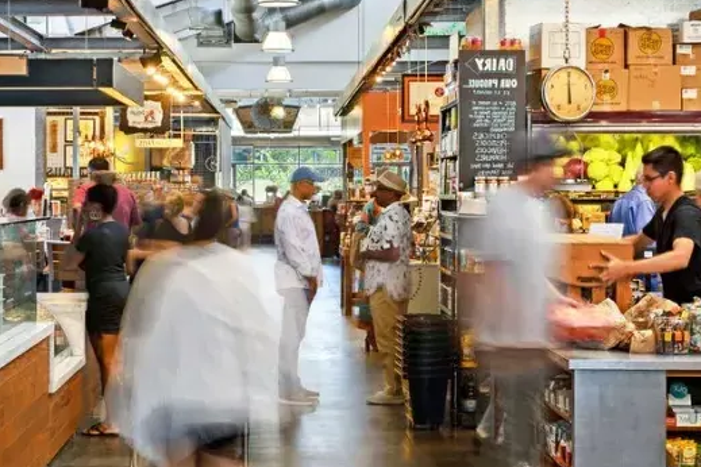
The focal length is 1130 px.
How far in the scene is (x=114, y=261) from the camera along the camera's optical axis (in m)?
7.59

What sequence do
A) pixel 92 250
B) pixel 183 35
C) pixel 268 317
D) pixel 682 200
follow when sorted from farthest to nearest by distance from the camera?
pixel 183 35 > pixel 92 250 > pixel 682 200 > pixel 268 317

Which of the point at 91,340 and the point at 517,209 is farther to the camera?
the point at 91,340

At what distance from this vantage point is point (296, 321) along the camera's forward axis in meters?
9.30

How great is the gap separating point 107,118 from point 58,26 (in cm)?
167

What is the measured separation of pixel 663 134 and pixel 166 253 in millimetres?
5041

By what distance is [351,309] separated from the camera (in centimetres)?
1620

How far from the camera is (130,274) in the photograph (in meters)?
7.75

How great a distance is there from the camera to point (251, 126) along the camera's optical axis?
112 feet

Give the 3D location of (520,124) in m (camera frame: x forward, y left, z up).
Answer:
(7.55, -1.12, 0.72)

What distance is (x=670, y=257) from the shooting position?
5.80 meters

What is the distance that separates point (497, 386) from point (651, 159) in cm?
163

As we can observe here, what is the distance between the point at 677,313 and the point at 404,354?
2964 mm

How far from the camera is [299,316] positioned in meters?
9.33

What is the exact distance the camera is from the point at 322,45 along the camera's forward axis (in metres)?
22.8

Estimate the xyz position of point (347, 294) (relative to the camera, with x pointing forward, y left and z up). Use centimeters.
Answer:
(1631, 4, -88)

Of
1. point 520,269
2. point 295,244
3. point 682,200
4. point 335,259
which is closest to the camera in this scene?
point 520,269

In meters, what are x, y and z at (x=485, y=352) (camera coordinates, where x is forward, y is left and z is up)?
(5.24, -0.61, -0.54)

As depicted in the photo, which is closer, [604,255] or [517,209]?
[517,209]

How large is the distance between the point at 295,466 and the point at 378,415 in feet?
5.78

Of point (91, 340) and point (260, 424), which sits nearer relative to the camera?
point (260, 424)

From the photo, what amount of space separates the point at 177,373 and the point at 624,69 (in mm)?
4664

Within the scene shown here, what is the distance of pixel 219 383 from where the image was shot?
4.12m
